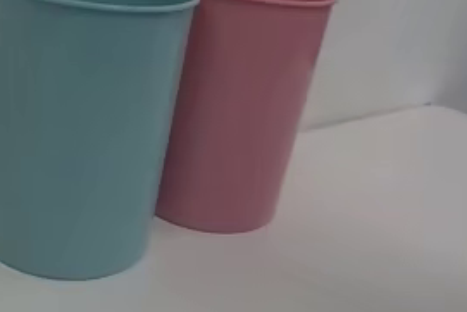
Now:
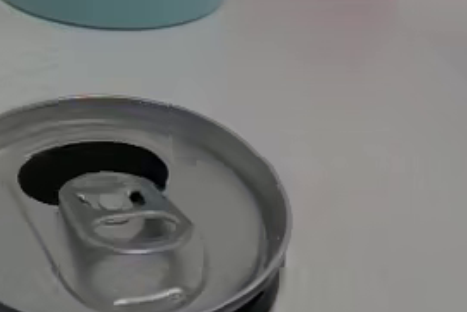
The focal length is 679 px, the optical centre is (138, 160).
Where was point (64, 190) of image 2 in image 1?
out of view
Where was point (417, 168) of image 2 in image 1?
out of view
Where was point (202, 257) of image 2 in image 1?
out of view
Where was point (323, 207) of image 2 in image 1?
out of view
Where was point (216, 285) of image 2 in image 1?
out of view
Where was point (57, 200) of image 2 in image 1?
out of view
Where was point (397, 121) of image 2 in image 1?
out of view
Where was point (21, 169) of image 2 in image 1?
out of view
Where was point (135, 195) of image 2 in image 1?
out of view
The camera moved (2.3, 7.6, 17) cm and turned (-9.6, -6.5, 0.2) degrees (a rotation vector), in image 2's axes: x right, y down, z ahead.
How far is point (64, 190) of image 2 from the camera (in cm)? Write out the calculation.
Match in image 1: out of view, so can't triangulate
Depth ~ 10.3 cm
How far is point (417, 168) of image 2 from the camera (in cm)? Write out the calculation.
Match in image 1: out of view, so can't triangulate
Depth ~ 28.9 cm
